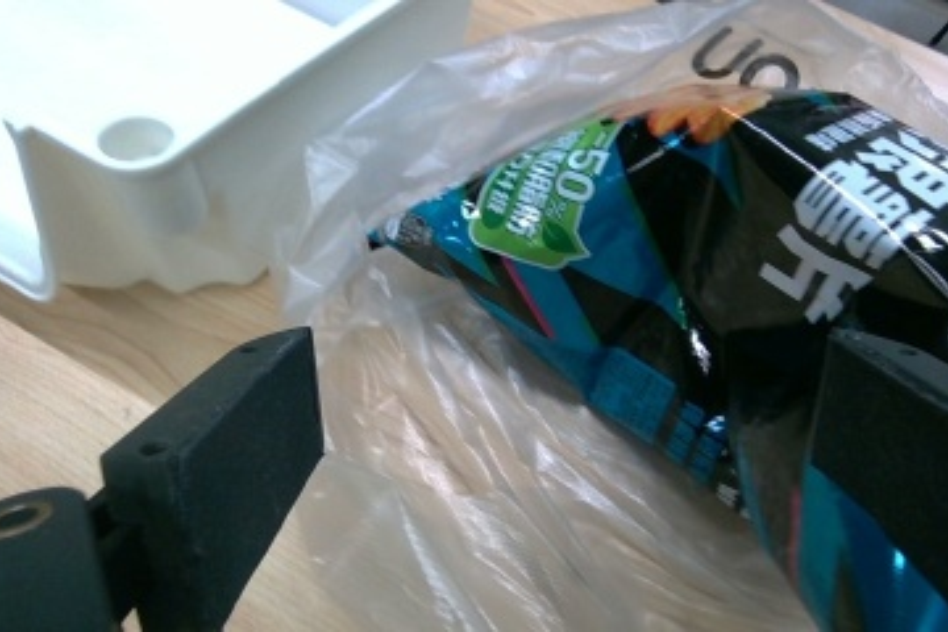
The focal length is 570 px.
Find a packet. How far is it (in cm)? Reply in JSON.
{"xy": [730, 219], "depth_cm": 14.5}
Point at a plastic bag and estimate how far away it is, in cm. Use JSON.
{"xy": [499, 520], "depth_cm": 17.3}
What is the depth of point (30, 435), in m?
0.165
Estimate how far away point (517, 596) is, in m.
0.163
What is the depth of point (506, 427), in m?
0.190
